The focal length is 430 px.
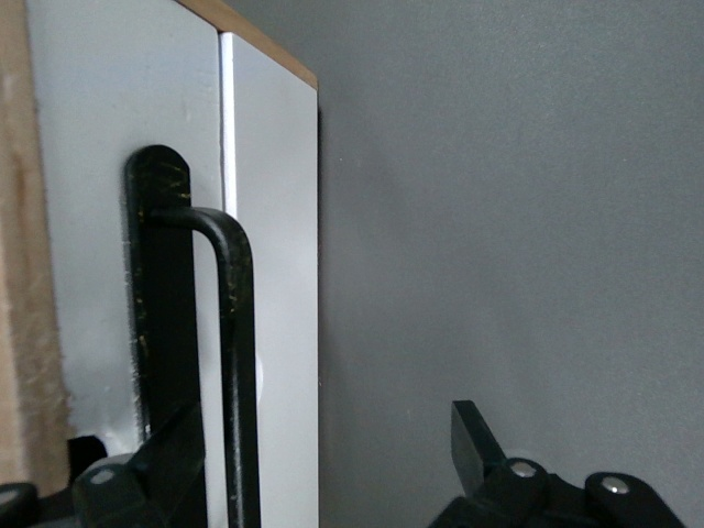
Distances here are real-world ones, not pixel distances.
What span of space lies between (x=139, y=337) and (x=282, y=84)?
0.503 feet

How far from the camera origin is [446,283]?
0.281m

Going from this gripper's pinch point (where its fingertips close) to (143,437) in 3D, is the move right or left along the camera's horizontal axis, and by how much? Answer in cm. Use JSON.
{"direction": "left", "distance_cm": 6.3}

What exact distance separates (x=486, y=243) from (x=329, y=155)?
0.393 ft

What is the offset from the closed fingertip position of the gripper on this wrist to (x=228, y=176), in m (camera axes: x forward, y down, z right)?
(0.021, -0.102, -0.045)

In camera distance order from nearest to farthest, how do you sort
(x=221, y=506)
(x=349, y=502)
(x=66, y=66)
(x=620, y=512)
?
(x=620, y=512), (x=66, y=66), (x=221, y=506), (x=349, y=502)

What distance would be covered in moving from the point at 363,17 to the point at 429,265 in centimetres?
16.6

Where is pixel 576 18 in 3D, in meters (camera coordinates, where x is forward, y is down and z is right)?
(0.241, -0.143, 0.126)

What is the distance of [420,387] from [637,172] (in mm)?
188

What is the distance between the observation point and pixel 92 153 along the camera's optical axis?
12.1cm

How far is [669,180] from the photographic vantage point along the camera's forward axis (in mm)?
239

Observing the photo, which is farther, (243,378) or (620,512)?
(243,378)

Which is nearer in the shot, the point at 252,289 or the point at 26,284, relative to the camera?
the point at 26,284

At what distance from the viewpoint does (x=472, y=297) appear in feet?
0.911

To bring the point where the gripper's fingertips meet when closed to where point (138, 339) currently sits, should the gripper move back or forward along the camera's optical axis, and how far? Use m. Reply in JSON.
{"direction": "back", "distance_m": 0.023}

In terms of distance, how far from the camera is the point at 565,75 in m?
0.246

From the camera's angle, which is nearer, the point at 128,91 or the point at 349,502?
the point at 128,91

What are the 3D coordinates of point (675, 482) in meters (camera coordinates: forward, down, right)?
(0.260, 0.131, 0.197)

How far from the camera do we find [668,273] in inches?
9.68

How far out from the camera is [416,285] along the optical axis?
0.940 feet

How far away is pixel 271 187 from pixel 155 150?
82 mm

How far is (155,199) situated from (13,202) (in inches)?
1.77

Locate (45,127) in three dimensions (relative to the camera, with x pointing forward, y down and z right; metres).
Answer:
(0.108, -0.036, -0.079)

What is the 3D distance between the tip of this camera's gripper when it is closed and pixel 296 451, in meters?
0.127

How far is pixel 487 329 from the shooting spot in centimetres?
27.8

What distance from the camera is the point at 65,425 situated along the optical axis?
11.8cm

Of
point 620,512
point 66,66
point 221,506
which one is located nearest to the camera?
point 620,512
